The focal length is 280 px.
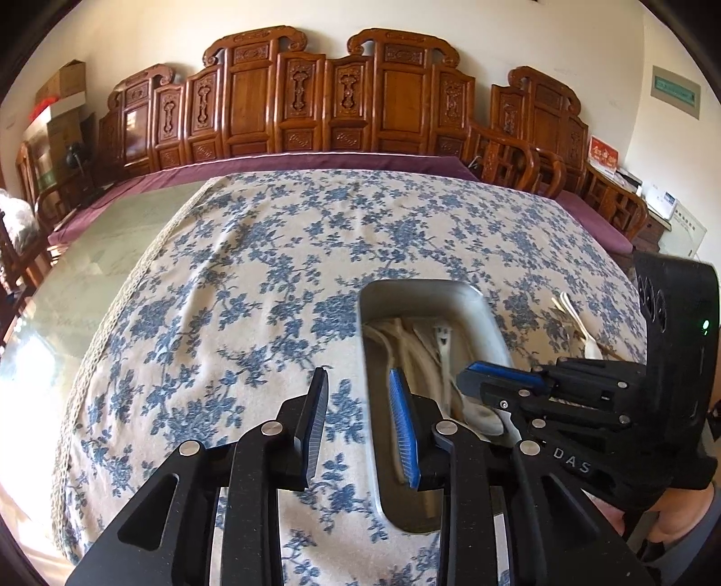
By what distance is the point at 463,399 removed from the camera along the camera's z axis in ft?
0.755

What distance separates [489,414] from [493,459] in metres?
0.172

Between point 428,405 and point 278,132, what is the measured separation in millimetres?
1332

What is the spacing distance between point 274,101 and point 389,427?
4.416 feet

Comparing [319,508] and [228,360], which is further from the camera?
[228,360]

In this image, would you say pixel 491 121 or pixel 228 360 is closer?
pixel 228 360

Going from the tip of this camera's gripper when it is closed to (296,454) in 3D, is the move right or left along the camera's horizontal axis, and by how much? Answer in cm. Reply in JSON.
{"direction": "left", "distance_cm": 1.7}

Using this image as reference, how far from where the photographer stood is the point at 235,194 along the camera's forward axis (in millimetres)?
484

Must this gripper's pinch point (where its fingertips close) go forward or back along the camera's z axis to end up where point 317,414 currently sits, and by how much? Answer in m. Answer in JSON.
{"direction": "back", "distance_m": 0.040}

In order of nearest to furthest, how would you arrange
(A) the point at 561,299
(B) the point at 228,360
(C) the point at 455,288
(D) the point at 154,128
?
(B) the point at 228,360
(C) the point at 455,288
(A) the point at 561,299
(D) the point at 154,128

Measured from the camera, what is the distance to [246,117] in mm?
994

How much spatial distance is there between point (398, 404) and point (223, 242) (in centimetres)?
36.9

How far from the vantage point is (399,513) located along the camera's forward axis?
0.526 ft

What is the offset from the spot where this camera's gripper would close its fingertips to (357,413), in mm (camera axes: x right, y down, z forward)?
(-2, 55, 91)

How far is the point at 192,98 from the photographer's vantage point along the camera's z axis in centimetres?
88.5

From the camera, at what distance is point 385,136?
3.579ft

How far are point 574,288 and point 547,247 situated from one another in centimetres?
11.8

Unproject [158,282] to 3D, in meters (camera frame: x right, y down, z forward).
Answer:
(-0.284, -0.034, 0.314)

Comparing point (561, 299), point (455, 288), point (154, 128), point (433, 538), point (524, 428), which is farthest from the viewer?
point (154, 128)

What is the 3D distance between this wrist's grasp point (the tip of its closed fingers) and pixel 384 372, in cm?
12.3

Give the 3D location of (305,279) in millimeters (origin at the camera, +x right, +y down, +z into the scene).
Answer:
(-66, -33, 331)

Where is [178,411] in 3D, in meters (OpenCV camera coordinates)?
(-0.166, 0.096, 0.201)

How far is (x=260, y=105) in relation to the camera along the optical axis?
969mm

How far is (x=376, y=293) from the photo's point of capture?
25.8cm

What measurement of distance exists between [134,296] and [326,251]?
11.24 inches

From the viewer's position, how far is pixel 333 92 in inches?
38.01
